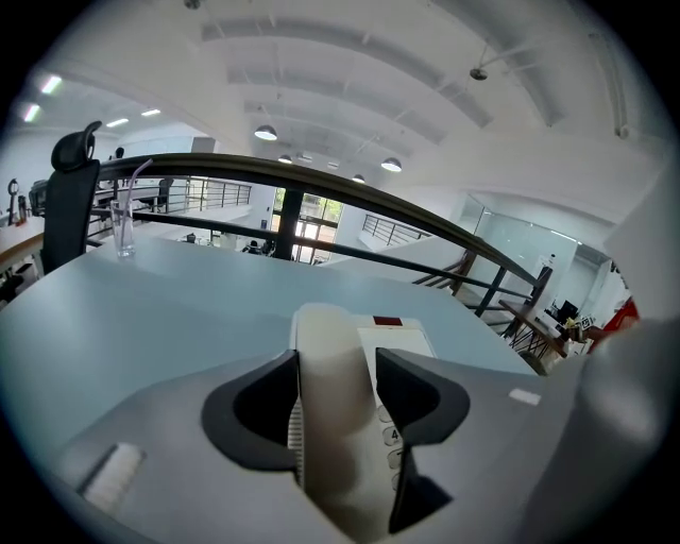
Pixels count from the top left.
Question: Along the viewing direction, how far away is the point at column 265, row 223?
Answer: Roughly 728.0 centimetres from the viewpoint.

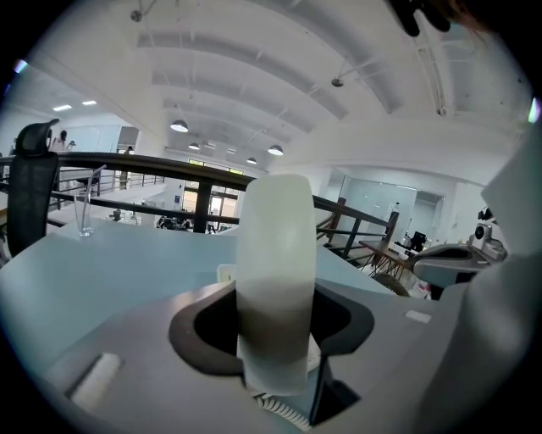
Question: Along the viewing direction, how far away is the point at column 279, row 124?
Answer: Roughly 432.3 centimetres from the viewpoint.

